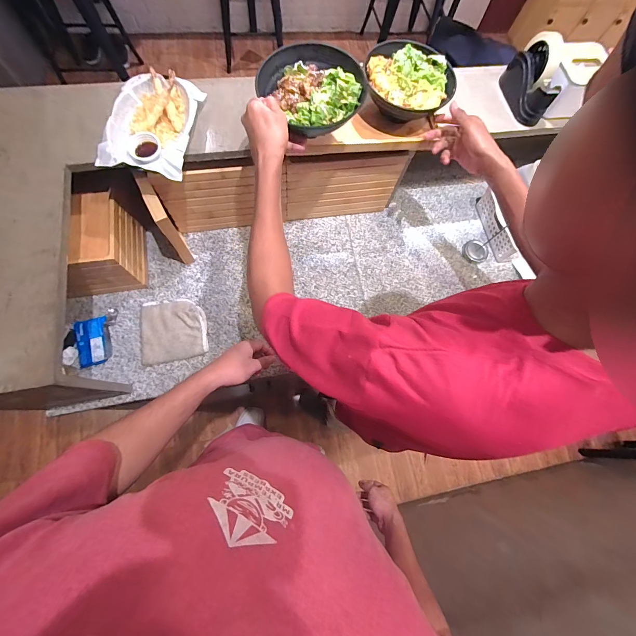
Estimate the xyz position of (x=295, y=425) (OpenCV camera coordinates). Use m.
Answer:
(-0.114, 0.543, 1.528)

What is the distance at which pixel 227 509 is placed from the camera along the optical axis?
9.57 inches

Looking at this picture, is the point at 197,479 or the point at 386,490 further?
the point at 386,490

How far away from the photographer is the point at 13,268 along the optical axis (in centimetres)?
50.1

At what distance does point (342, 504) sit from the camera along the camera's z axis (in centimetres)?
35.8

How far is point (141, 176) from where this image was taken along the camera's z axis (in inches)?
24.04

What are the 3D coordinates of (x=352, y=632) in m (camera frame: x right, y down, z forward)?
(0.025, 0.225, 0.217)

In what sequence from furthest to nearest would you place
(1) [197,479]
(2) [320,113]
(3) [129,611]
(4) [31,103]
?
1. (4) [31,103]
2. (2) [320,113]
3. (1) [197,479]
4. (3) [129,611]

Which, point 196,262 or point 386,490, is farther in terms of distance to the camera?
point 196,262

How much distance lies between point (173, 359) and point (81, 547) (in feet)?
1.813

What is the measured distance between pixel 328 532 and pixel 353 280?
1.975 feet

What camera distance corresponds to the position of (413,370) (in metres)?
0.269

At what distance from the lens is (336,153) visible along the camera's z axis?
0.632 metres

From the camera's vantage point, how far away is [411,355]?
0.273 meters

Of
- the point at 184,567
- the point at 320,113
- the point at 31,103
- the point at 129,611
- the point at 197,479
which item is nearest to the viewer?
the point at 129,611

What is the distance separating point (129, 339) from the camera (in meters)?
0.720

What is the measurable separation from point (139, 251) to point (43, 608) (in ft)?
2.361

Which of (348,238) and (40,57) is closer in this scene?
(348,238)

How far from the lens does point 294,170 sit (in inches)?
26.19

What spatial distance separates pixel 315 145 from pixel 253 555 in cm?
64.0

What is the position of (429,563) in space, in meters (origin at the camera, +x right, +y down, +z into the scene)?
(0.331, 0.725, 0.896)

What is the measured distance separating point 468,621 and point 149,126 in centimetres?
119.7

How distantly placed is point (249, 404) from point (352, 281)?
99.6 centimetres
